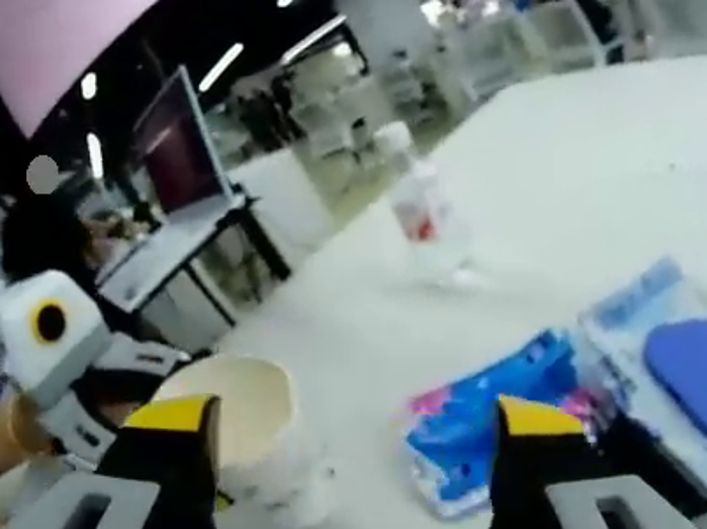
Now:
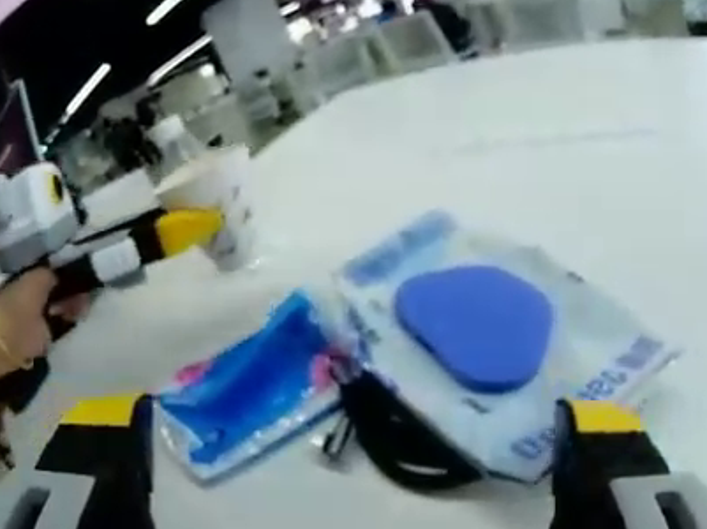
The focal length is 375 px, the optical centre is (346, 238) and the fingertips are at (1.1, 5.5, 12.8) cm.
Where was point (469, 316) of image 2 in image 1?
out of view
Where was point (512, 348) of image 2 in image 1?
out of view
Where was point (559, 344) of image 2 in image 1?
out of view
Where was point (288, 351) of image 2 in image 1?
[540, 392]
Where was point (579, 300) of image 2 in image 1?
out of view
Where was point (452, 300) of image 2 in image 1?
[692, 354]
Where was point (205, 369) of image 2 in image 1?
[443, 400]
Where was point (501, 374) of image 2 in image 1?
out of view
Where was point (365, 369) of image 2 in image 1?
[627, 417]
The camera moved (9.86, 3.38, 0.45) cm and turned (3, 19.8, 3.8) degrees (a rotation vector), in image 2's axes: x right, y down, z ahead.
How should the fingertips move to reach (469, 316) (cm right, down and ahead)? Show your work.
In image 1: out of view, so can't triangulate
Estimated depth ≈ 18.9 cm
Right of the camera ≈ 6.5 cm
Down from the camera ≈ 4.2 cm
Offset = (right, down, depth) − fingertips = (6.5, 4.2, 18.9) − (1.1, 5.5, 12.8) = (5.4, -1.3, 6.1) cm
Between the fingers? no
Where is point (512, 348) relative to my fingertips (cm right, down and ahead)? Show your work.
In image 1: out of view, so can't triangulate
Estimated depth ≈ 15.8 cm
Right of the camera ≈ 7.7 cm
Down from the camera ≈ 5.2 cm
Offset = (right, down, depth) − fingertips = (7.7, 5.2, 15.8) − (1.1, 5.5, 12.8) = (6.6, -0.3, 3.0) cm
Between the fingers? no
